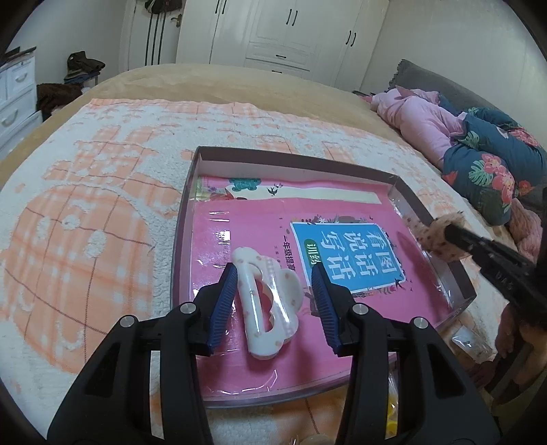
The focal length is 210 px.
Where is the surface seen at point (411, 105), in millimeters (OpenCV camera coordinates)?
(606, -495, 681)

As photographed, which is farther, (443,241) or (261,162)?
(261,162)

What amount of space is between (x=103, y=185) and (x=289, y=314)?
0.228m

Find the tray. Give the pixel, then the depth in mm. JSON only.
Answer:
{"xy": [185, 212], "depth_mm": 153}

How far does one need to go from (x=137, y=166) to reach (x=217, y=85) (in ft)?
1.812

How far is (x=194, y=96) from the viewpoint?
1.492 ft

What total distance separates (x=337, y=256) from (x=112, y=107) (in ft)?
1.763

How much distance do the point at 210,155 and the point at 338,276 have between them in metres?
0.180

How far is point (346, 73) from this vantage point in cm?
215.8

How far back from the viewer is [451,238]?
159 mm

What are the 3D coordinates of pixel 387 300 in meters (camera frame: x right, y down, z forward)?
(0.110, 0.079, 0.170)

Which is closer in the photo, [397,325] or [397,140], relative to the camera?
[397,325]

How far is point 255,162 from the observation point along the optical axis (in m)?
0.237

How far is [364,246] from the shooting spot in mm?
209

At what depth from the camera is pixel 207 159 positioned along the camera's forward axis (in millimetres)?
219

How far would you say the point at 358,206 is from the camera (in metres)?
0.264

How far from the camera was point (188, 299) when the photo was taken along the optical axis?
131 mm

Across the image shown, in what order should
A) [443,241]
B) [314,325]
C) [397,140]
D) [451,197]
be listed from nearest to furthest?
[314,325], [443,241], [451,197], [397,140]
